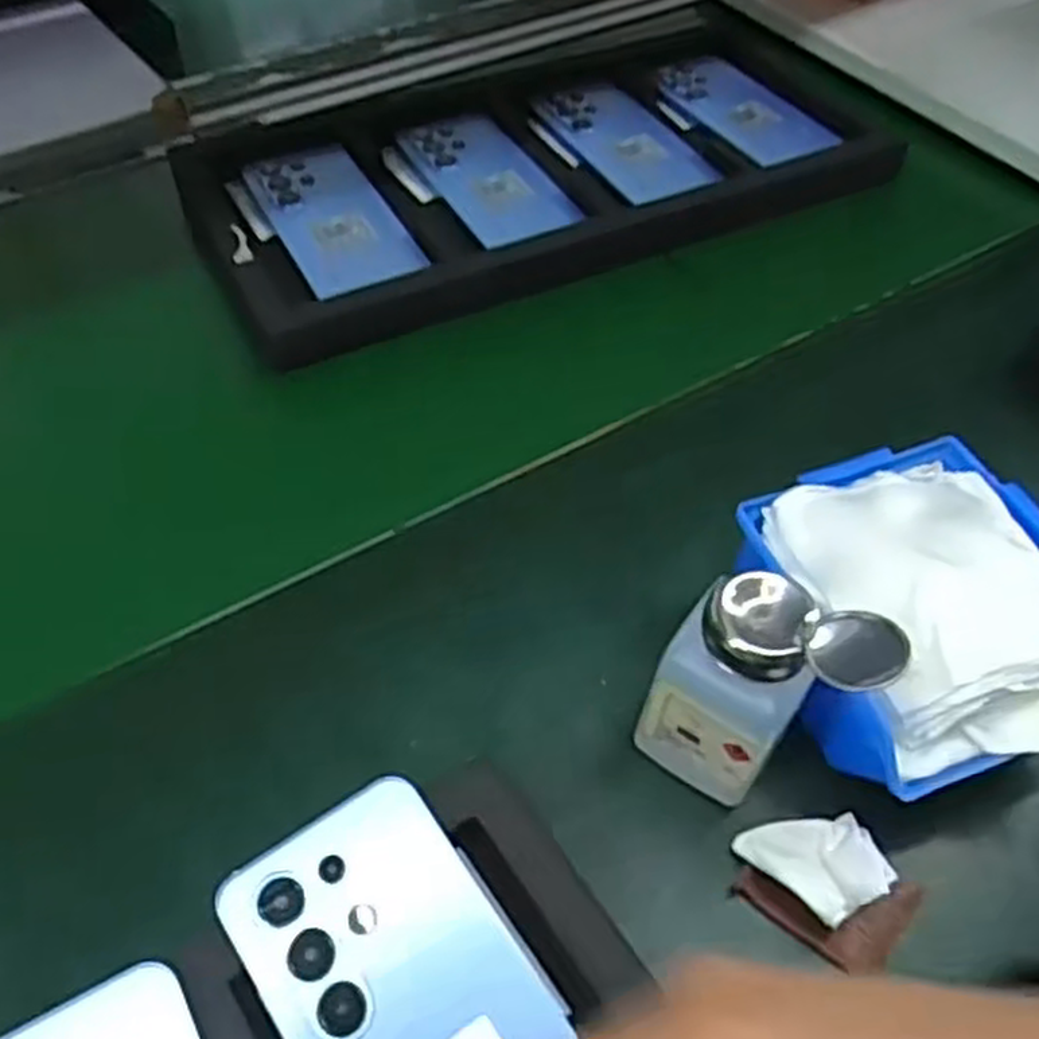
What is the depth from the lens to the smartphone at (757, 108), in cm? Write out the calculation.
Edges: (669, 65), (807, 156)
True span across the view ≈ 13.0 cm
Span in pixels = √((807 − 669)² + (156 − 65)²) = 165 px
Focal length ≈ 980 px
Distance = focal length × true span / span in pixels = 980 × 13.0 / 165 = 77.2 cm
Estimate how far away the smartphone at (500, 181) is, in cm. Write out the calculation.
Edges: (397, 135), (583, 218)
True span across the view ≈ 14.5 cm
Span in pixels = √((583 − 397)² + (218 − 135)²) = 204 px
Distance = focal length × true span / span in pixels = 980 × 14.5 / 204 = 69.7 cm
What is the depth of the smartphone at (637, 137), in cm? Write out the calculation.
Edges: (532, 102), (720, 177)
True span across the view ≈ 15.2 cm
Span in pixels = √((720 − 532)² + (177 − 102)²) = 202 px
Distance = focal length × true span / span in pixels = 980 × 15.2 / 202 = 73.7 cm
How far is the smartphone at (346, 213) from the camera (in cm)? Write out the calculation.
Edges: (243, 168), (428, 266)
True span across the view ≈ 14.0 cm
Span in pixels = √((428 − 243)² + (266 − 168)²) = 209 px
Distance = focal length × true span / span in pixels = 980 × 14.0 / 209 = 65.6 cm
